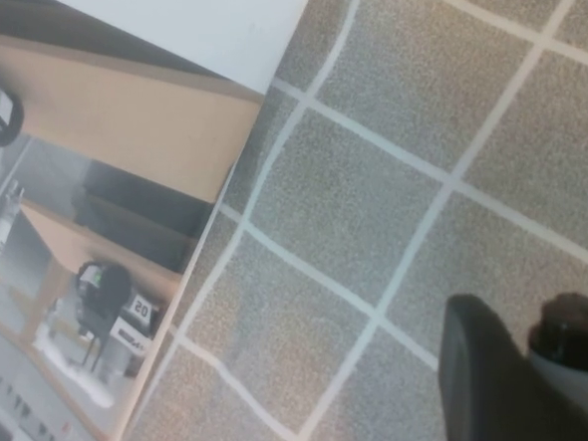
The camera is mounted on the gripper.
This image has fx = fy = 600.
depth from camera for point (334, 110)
It's about 16.6 centimeters away.

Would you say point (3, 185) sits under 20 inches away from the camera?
Yes

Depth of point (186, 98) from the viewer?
About 18.4 centimeters from the camera.

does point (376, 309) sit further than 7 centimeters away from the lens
Yes

